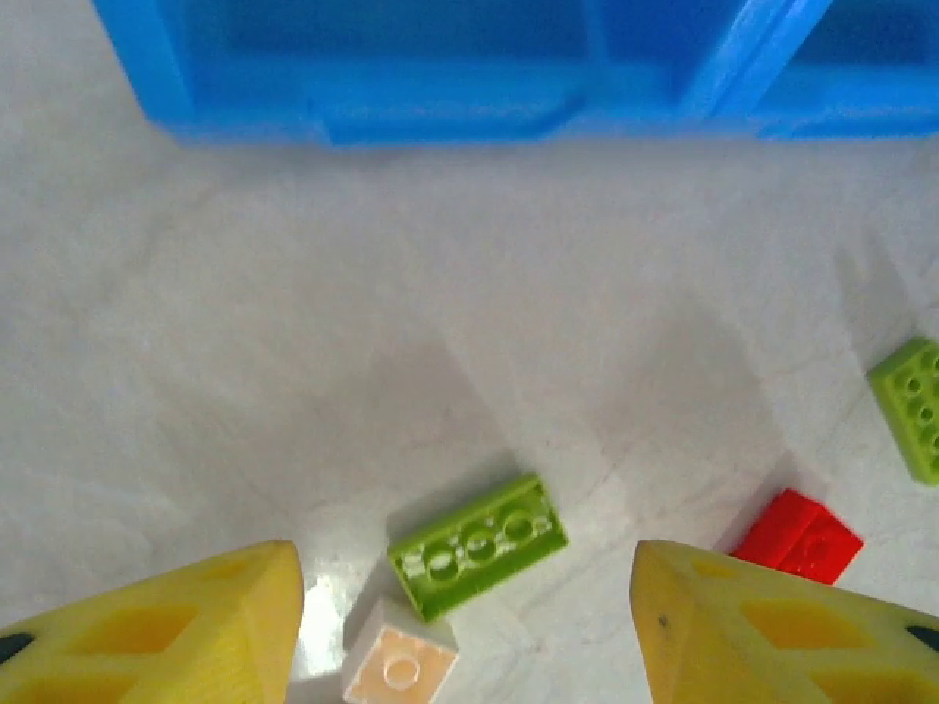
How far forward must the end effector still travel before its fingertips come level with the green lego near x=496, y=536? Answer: 10.2 centimeters
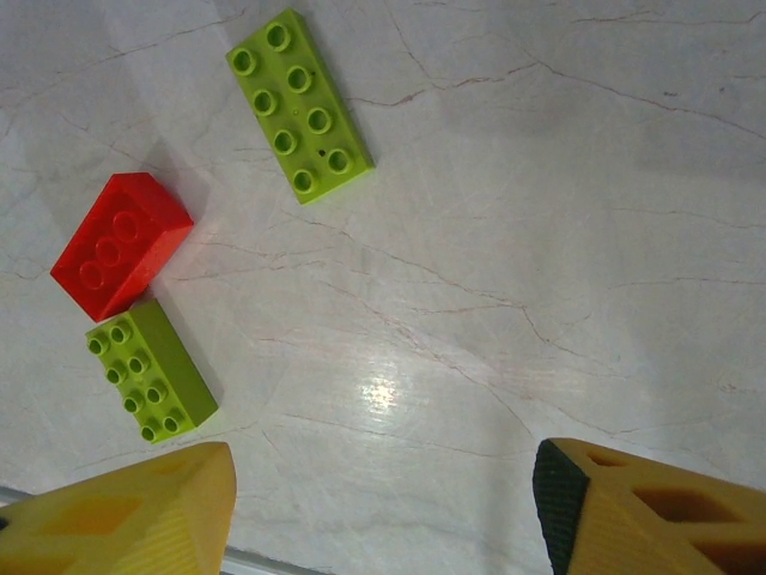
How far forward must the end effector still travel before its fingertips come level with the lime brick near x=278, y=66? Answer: 12.1 centimeters
